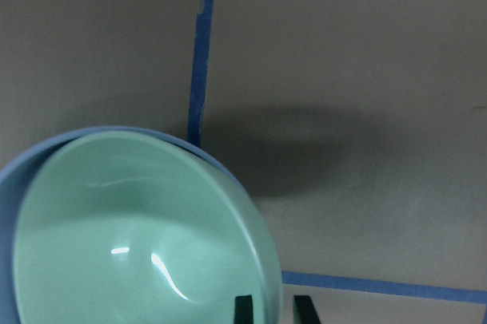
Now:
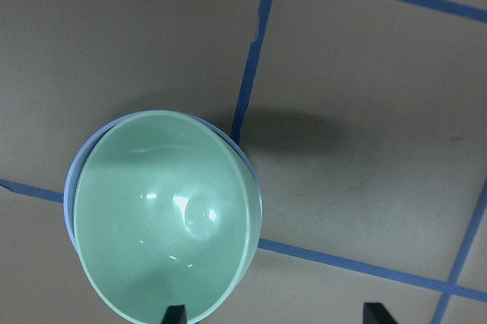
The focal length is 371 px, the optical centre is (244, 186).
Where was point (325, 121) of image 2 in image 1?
[308, 107]
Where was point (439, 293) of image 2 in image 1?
[483, 306]
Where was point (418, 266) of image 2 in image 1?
[452, 275]
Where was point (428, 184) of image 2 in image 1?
[451, 171]
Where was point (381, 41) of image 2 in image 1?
out of view
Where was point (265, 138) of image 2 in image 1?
[235, 139]
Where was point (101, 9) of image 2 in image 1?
out of view
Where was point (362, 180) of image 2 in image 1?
[367, 177]
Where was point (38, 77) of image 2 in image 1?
out of view
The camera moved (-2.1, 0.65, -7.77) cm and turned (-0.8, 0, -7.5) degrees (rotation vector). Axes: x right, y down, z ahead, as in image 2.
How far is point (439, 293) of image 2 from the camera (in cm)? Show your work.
Match in image 1: (483, 306)
Lens distortion: small
Without the rotation = (483, 306) rotated by (0.8, 0, 7.5) degrees = (465, 330)
Parallax in y = 330 - 293 = 37 px
Pixels from centre = 330 - 186 = 144 px
Depth = (focal length * move down - pixels from centre * move ahead) / parallax = (371 * 0.65 - 144 * (-7.77)) / 37 = (241.15 - (-1118.88)) / 37 = 1360.03 / 37 = 36.8 cm
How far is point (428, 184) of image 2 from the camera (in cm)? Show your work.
Match in image 1: (451, 171)
Lens distortion: small
Without the rotation = (451, 171) rotated by (0.8, 0, 7.5) degrees = (452, 193)
Parallax in x = 452 - 428 = 24 px
Pixels from centre = 452 - 244 = 208 px
Depth = (focal length * move right - pixels from centre * move ahead) / parallax = (371 * (-2.1) - 208 * (-7.77)) / 24 = (-779.1 - (-1616.16)) / 24 = 837.06 / 24 = 34.9 cm
